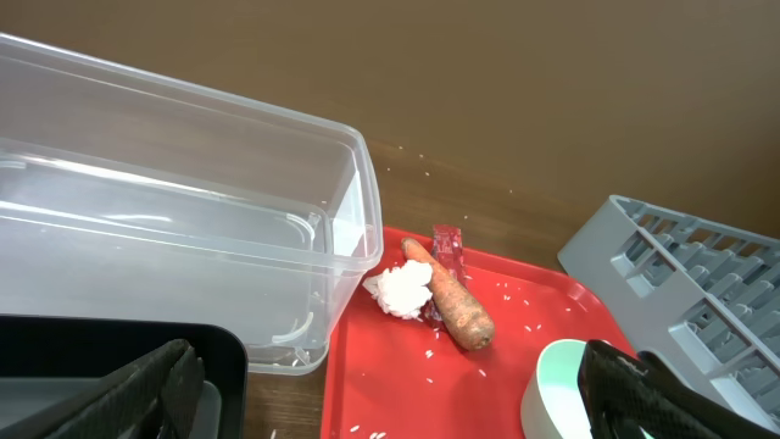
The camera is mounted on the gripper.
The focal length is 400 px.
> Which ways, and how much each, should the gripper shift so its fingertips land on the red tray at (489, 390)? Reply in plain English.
Move the gripper 7.7 cm to the right, 18.0 cm down and 14.5 cm forward.
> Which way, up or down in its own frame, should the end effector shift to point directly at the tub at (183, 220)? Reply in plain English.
In the gripper's own frame, the vertical direction toward the tub at (183, 220) is down.
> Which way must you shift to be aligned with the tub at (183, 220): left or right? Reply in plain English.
For the tub at (183, 220), it's left.
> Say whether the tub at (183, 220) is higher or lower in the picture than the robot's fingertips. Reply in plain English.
The tub at (183, 220) is higher in the picture.
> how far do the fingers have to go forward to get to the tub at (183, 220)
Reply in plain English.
I'd say 23.6 cm.
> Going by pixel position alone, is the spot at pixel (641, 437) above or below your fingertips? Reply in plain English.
The spot at pixel (641, 437) appears below the fingertips in the picture.
